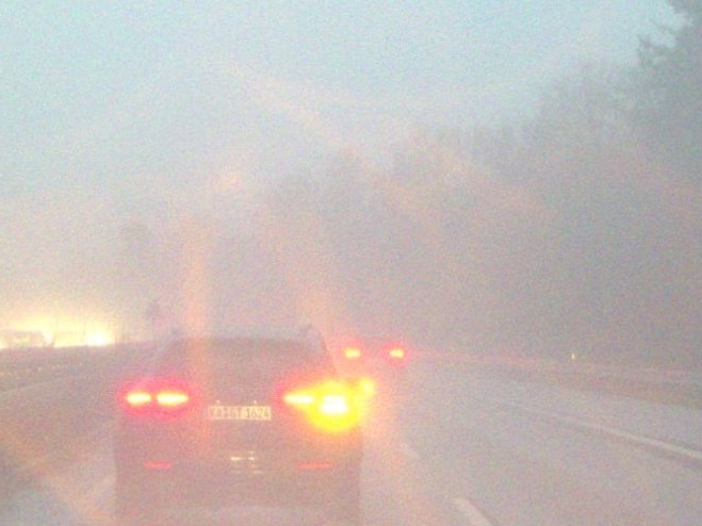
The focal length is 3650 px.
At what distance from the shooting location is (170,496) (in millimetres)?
25781

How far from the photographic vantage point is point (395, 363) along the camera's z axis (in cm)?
2592

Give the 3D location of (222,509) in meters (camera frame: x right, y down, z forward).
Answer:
(-0.92, 1.74, 25.88)

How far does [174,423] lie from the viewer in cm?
2586

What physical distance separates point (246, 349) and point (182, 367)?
473 millimetres

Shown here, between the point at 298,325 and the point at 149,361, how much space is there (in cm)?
109

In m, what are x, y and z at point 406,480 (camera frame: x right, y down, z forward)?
(0.39, 1.54, 25.89)

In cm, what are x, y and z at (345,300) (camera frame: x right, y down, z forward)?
(-4, 27, 2582)

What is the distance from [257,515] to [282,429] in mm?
640

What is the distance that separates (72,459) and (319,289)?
2116mm

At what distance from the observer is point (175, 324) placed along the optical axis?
25844 millimetres

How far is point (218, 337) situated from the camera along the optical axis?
2571cm

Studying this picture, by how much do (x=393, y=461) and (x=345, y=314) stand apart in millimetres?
1093

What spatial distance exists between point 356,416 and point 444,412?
0.63 m

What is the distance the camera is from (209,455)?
1017 inches

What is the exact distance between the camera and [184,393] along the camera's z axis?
84.9ft

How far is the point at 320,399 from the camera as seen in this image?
85.1ft

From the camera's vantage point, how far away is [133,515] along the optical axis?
84.6ft
